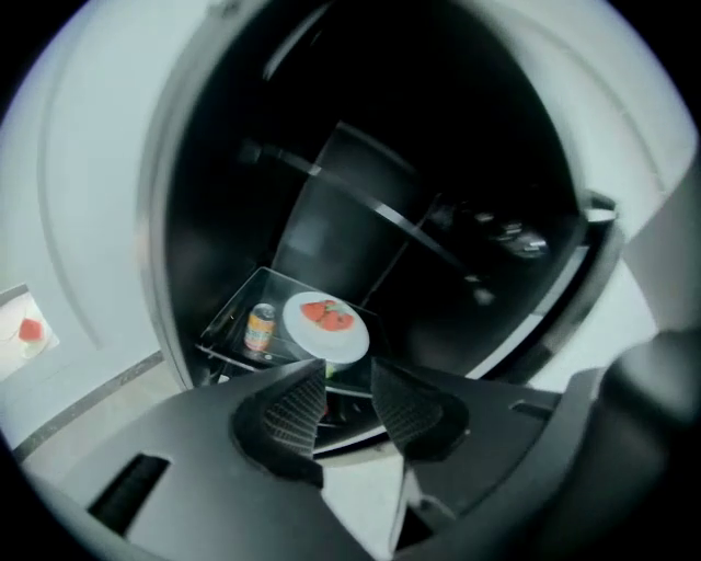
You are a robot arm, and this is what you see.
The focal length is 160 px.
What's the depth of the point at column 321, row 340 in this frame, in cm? 24.7 cm
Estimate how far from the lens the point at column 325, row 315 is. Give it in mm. 279 mm
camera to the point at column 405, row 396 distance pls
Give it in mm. 65 mm
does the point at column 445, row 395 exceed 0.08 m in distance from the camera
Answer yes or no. no
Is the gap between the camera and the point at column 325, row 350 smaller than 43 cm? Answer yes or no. yes
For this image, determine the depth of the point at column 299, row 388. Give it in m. 0.064 m
